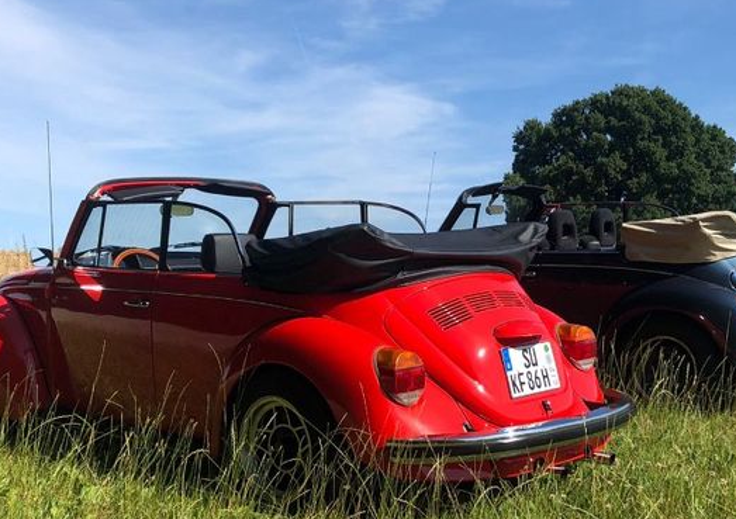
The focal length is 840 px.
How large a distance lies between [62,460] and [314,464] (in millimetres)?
1480

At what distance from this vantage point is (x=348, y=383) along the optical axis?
337 centimetres

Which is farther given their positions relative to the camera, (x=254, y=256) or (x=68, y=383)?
(x=68, y=383)

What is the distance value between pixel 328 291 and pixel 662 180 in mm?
38976

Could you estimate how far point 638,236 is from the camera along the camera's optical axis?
609 cm

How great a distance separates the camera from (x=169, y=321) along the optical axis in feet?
14.5

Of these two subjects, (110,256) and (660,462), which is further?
(110,256)

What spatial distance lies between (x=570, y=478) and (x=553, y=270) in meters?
2.82

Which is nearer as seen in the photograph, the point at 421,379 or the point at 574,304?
the point at 421,379

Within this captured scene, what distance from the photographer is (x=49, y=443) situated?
460 centimetres

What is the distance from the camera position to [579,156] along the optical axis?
135 ft

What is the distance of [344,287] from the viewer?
371cm

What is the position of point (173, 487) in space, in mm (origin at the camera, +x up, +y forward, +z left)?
(-1049, 3895, 886)

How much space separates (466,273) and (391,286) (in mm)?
412

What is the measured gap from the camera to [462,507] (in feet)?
12.2

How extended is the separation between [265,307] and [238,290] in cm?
22

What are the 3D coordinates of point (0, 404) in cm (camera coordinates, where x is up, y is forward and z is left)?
(-87, 515, 216)

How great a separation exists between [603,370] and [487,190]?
1969 millimetres

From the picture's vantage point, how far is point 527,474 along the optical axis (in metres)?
3.53

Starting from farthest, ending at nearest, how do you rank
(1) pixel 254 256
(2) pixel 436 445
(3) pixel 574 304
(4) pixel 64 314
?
(3) pixel 574 304 → (4) pixel 64 314 → (1) pixel 254 256 → (2) pixel 436 445

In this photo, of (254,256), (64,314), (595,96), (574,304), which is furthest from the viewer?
(595,96)

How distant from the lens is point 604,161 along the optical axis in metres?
39.5

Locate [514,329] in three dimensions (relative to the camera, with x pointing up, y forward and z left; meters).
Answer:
(-0.32, 3.74, -0.66)
